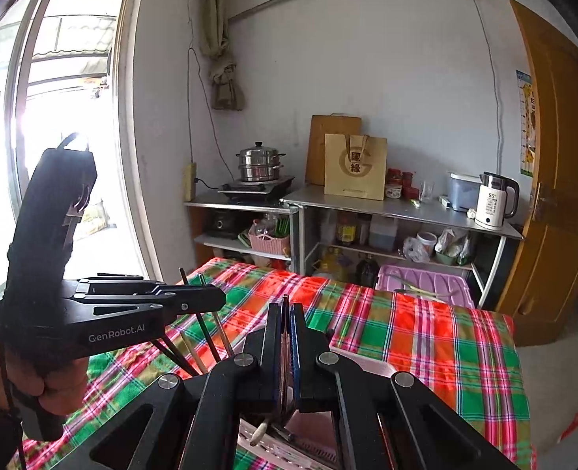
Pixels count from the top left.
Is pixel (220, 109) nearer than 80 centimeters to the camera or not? No.
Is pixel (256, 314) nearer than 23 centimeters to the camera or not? No.
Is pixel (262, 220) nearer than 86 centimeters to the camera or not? No.
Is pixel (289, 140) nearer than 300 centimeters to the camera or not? Yes.
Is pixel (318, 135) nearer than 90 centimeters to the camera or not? No.
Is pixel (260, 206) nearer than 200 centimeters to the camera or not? Yes.
